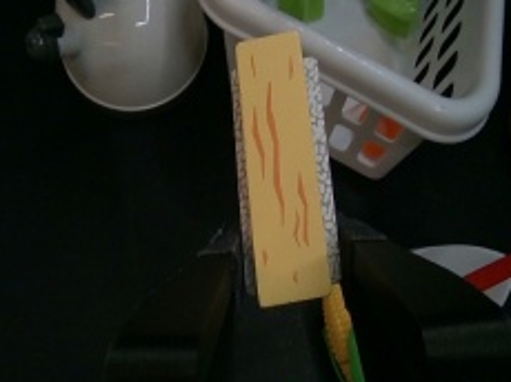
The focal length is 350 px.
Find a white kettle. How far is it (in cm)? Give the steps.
Pixel: (127, 25)
Endpoints: (55, 5), (205, 21)
Span in the image = √((205 - 55)² + (21 - 5)²) = 151 px
Physical span ≈ 9.9 cm
Depth = focal length × physical span / span in the image = 350 × 9.9 / 151 = 22.9 cm
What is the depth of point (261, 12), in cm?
18.0
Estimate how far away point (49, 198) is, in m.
0.23
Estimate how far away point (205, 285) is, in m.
0.09
